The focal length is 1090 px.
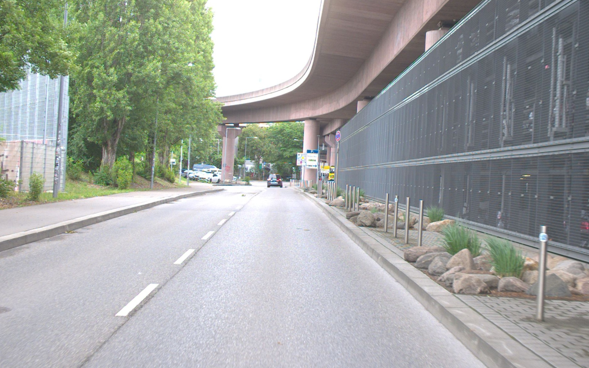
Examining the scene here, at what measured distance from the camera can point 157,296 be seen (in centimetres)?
1312

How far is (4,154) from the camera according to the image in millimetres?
42061

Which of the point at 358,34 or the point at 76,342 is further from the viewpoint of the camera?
the point at 358,34

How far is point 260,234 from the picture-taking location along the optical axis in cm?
2587

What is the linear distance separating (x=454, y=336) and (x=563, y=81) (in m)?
10.9

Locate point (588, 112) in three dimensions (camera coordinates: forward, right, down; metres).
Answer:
(18.27, 4.95, -1.19)

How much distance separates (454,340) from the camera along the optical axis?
399 inches

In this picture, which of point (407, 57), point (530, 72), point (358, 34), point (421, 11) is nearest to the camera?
point (530, 72)

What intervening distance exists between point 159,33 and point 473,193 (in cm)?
3550

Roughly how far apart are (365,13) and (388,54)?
10432 mm

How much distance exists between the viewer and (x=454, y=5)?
40274mm

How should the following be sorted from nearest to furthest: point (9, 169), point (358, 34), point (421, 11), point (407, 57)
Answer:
point (9, 169)
point (421, 11)
point (407, 57)
point (358, 34)

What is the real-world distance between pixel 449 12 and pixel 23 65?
52.9ft

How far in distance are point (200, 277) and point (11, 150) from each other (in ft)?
95.8

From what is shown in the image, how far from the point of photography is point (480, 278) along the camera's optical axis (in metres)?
13.0

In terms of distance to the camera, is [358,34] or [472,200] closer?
[472,200]

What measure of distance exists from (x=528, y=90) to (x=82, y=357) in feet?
53.1

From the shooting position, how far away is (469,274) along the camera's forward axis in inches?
542

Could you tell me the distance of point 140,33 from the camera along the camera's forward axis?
61.5 metres

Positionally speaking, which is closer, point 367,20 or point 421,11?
point 421,11

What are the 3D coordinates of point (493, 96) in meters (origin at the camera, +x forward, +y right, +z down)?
(27.33, 5.01, -2.20)

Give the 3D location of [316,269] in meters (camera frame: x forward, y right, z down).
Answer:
(17.03, 0.35, 1.34)

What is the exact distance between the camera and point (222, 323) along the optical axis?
430 inches
